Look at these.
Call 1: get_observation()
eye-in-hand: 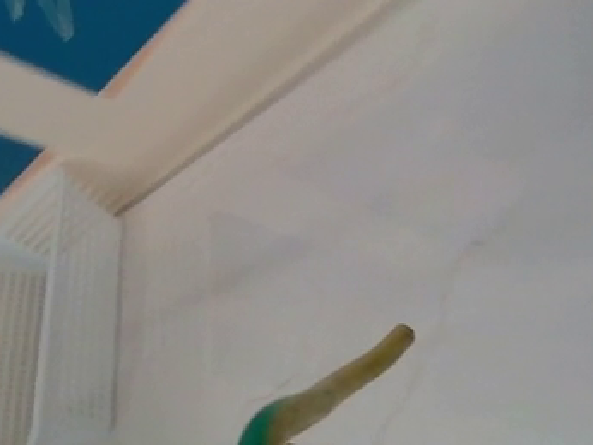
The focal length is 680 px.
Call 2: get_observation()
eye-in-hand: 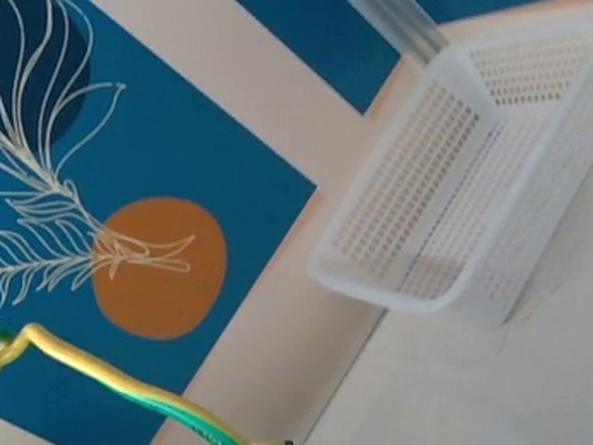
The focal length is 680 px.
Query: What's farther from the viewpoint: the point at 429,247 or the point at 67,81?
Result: The point at 429,247
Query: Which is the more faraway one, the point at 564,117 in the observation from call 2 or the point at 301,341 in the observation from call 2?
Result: The point at 301,341 in the observation from call 2
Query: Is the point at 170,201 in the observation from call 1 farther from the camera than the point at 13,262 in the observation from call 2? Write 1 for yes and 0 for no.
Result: 1
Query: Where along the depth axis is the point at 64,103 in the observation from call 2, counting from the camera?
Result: 689 mm
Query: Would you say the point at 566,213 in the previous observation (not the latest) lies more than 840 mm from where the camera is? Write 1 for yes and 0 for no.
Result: 0
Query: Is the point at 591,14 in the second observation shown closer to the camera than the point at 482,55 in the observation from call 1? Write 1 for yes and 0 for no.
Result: 0
